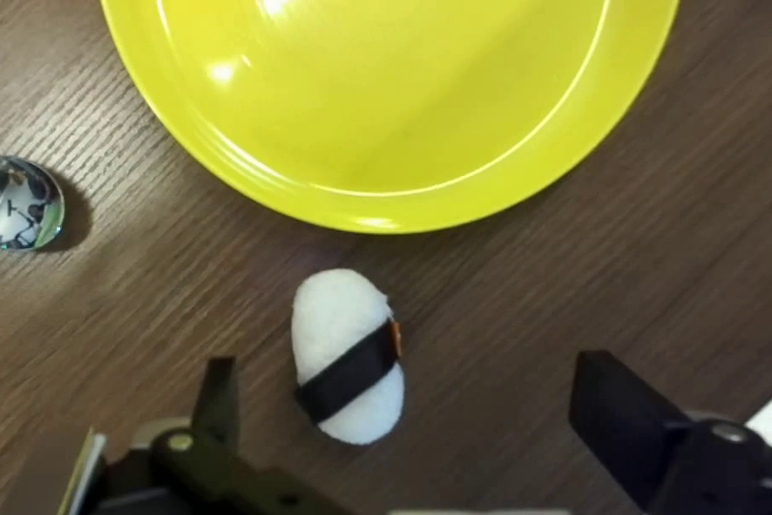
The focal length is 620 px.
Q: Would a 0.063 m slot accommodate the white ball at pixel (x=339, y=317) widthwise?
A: Yep
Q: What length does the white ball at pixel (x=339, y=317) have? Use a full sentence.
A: From one end to the other, the white ball at pixel (x=339, y=317) is roughly 0.057 m.
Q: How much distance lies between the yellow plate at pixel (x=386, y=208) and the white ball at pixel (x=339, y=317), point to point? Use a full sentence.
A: The real-world distance between the yellow plate at pixel (x=386, y=208) and the white ball at pixel (x=339, y=317) is approximately 0.041 m.
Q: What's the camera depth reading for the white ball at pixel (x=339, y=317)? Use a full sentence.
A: The image puts the white ball at pixel (x=339, y=317) at a depth of 0.187 m.
